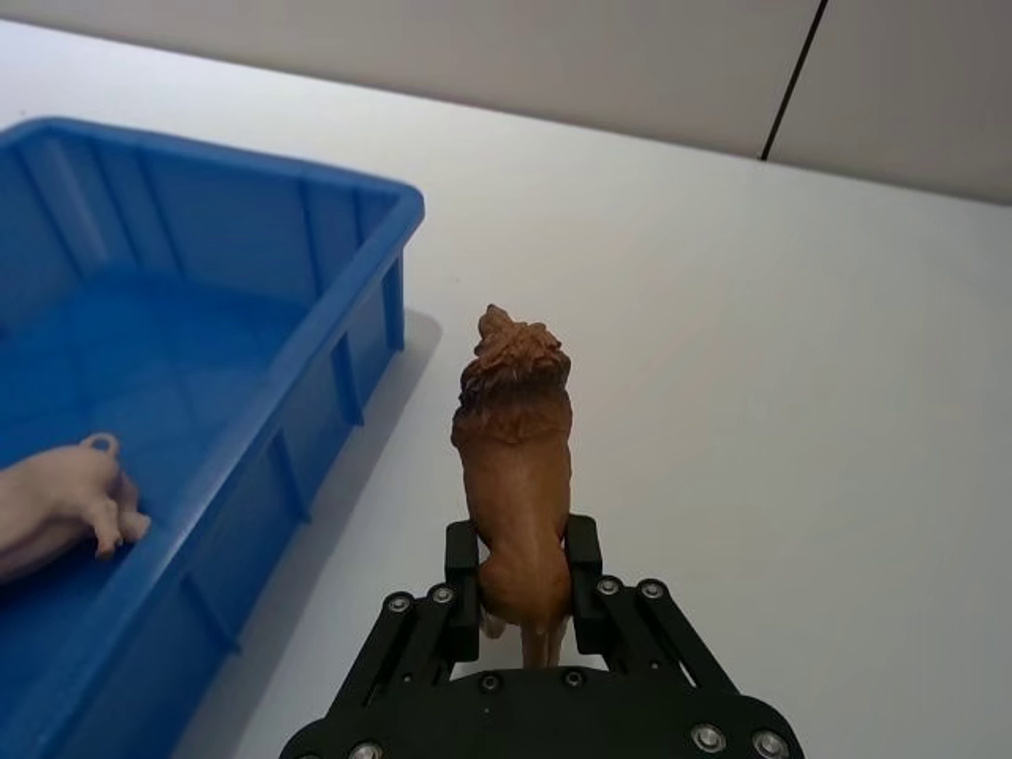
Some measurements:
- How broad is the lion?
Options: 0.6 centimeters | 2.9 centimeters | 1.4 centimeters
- 2.9 centimeters
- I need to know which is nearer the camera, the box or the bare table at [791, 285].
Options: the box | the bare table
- the box
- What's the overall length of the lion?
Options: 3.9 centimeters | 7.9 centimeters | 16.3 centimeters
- 7.9 centimeters
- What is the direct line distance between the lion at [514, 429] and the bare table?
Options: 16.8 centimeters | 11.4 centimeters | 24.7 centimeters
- 24.7 centimeters
